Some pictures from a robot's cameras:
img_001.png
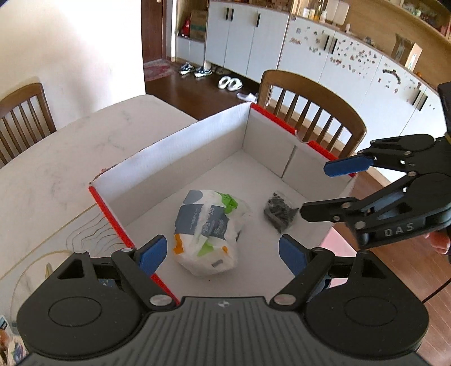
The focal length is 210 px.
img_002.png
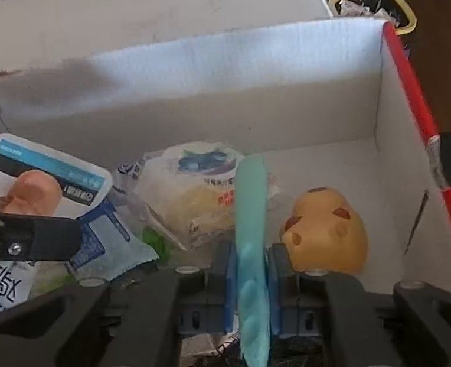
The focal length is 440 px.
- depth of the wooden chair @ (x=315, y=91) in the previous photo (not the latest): 66.0 centimetres
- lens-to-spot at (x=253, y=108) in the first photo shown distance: 33.2 centimetres
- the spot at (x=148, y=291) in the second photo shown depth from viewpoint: 9.0 centimetres
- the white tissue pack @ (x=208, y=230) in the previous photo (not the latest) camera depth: 23.9 centimetres
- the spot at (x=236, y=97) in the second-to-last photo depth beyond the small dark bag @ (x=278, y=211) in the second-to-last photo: 174.9 centimetres
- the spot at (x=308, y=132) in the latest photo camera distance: 31.1 centimetres
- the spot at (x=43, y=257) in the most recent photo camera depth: 16.2 centimetres
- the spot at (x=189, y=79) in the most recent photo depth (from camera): 27.5 centimetres
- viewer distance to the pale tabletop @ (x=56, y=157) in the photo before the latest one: 35.4 centimetres
